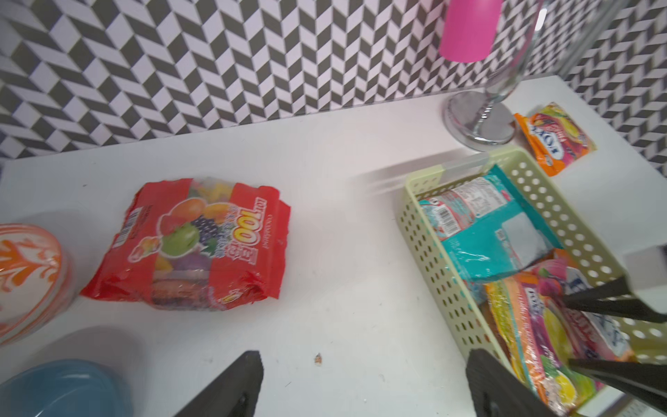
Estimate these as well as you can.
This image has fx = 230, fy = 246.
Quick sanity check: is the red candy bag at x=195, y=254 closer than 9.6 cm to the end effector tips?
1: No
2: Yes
1
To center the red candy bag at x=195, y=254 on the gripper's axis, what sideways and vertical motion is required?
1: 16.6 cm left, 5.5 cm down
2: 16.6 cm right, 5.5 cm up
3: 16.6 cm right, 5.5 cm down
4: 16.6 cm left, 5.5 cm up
1
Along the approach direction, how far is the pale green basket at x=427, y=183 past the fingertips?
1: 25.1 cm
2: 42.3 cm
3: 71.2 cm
1
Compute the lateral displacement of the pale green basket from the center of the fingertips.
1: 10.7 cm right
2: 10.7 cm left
1
